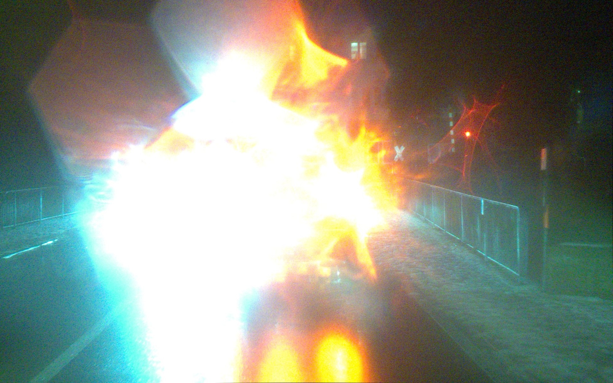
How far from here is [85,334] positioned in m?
10.0

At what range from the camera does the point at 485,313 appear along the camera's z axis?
35.7 feet

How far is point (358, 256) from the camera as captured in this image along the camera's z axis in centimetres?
1327

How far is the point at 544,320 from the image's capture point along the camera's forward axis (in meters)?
10.3

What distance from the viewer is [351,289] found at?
13.3m

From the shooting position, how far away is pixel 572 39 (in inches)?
1248

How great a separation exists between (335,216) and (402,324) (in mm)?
3200

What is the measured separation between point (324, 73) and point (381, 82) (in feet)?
12.8

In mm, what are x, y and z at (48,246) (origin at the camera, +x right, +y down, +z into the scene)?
(-5066, 1152, 21610)

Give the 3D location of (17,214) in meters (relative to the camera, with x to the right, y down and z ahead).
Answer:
(-6.81, 0.63, 25.96)

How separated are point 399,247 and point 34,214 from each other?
11.8m

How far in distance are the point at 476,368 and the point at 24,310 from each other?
5.37m

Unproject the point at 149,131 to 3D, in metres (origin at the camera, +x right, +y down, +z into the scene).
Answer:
(-10.49, -3.74, 73.99)

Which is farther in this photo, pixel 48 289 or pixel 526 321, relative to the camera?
pixel 48 289

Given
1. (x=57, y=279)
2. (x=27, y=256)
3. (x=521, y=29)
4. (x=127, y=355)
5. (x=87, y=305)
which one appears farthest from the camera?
(x=521, y=29)

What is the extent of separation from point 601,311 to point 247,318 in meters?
4.33

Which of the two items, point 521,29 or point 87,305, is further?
point 521,29

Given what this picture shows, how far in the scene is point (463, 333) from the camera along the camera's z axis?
32.5ft

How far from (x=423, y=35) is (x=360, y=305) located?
2261cm

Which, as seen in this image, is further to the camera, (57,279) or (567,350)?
(57,279)

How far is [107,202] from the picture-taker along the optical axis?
36285 mm

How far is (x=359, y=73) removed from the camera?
7269 cm

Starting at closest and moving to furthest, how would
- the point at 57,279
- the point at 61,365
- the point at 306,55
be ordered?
the point at 61,365 < the point at 57,279 < the point at 306,55
